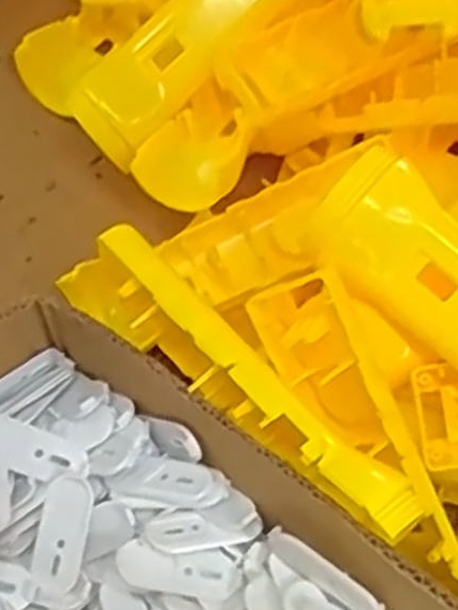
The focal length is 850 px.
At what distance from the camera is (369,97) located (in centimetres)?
42.9

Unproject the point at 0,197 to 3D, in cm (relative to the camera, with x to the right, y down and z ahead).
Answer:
(-12.2, -5.6, 46.3)

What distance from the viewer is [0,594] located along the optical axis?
1.061 feet

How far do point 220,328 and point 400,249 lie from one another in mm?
73

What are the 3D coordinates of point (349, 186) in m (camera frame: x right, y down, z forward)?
(0.044, -0.042, 0.328)

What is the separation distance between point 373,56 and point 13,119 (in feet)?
0.654

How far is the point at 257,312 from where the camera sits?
350 millimetres

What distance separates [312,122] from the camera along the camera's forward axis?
43.5 centimetres

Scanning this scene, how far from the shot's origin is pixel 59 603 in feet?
1.073

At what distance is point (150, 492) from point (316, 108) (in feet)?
0.663

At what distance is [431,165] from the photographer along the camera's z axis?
1.492 feet

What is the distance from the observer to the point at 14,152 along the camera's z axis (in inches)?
18.79

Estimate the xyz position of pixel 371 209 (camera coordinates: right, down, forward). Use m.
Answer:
(0.052, -0.034, 0.327)

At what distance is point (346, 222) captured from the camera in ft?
1.076

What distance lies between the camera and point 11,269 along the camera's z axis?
0.444 m

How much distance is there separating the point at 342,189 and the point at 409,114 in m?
0.111

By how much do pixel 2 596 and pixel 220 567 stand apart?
3.48 inches

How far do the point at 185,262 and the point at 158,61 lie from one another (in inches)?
3.77
